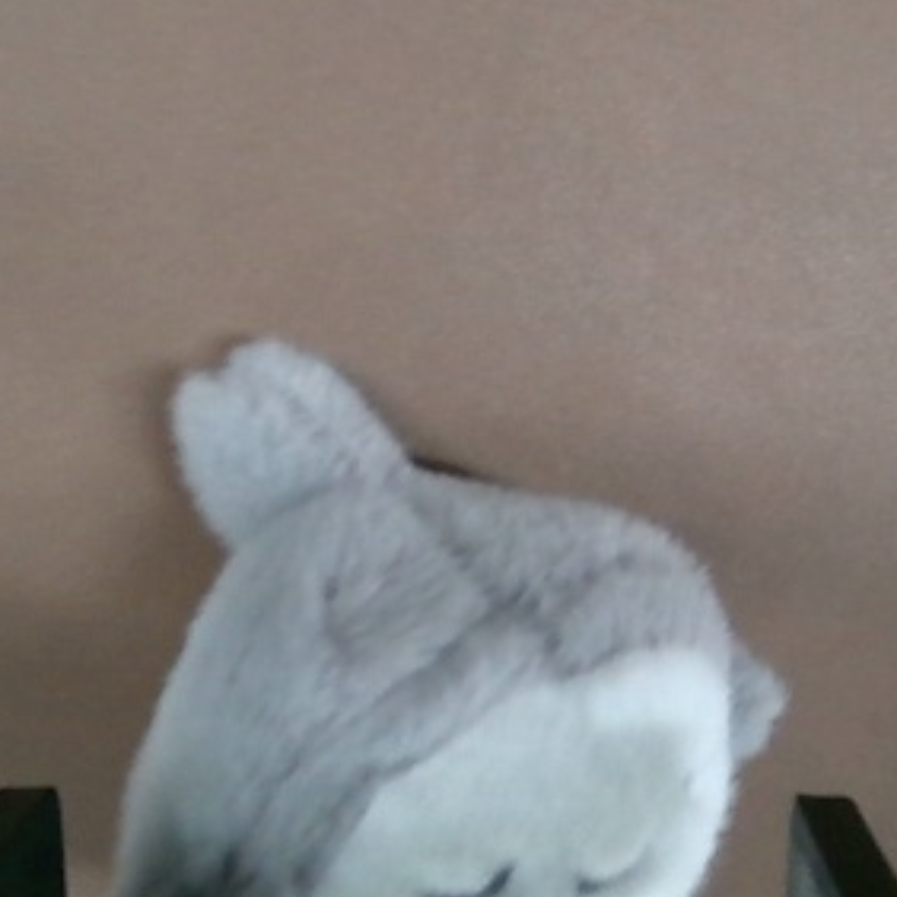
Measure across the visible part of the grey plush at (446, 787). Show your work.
Real span ≈ 8.1 cm
Endpoints: (152, 723), (718, 846)
Apparent span = √((718 − 152)² + (846 − 723)²) = 579 px
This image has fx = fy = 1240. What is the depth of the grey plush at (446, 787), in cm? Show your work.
Depth = focal length × real span ÷ apparent span = 1240 × 8.1 ÷ 579 = 17.3 cm
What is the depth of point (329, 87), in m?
0.196
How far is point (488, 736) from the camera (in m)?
0.161
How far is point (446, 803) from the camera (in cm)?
15.9
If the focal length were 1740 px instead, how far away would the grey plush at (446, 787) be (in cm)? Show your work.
Depth = focal length × real span ÷ apparent span = 1740 × 8.1 ÷ 579 = 24.3 cm
